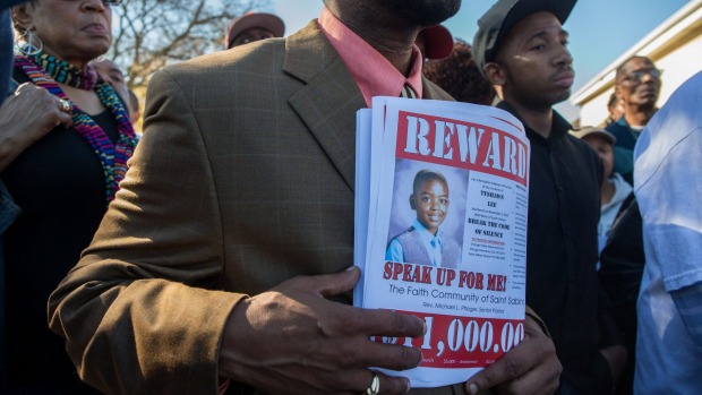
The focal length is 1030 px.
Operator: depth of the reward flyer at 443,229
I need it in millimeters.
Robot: ~967 mm
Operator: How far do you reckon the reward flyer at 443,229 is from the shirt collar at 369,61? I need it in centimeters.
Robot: ~22.6 cm
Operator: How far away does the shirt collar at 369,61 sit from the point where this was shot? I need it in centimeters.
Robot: ~109.3 cm
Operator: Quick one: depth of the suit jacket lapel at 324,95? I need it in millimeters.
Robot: ~1029 mm
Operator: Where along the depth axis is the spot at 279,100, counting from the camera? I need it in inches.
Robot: ~39.7 in
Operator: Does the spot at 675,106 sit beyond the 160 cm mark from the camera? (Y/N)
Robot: N
